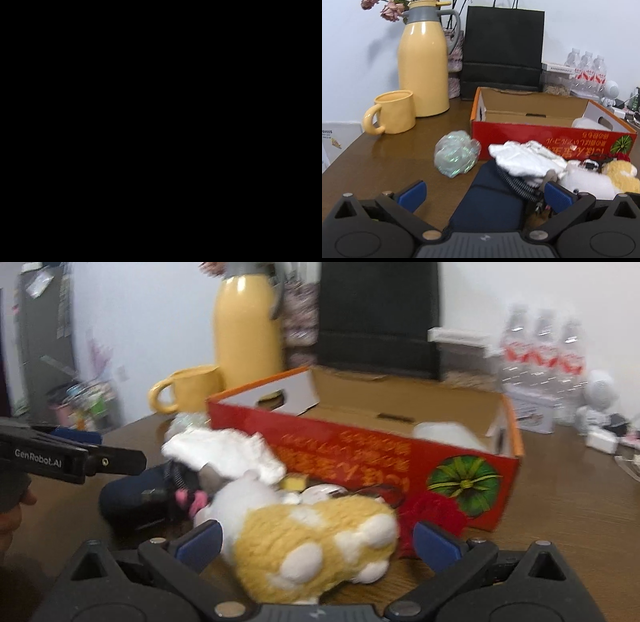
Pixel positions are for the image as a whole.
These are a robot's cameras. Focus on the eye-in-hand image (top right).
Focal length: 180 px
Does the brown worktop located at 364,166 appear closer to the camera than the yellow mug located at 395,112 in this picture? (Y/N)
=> Y
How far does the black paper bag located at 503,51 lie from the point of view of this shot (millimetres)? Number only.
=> 541
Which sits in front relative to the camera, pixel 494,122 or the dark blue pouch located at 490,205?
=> dark blue pouch located at 490,205
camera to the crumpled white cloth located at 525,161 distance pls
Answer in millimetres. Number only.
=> 204
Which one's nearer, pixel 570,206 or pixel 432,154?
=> pixel 570,206
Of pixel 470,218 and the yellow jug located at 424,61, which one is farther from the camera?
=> yellow jug located at 424,61
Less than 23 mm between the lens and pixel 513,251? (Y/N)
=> N
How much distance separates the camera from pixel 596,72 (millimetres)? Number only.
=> 600
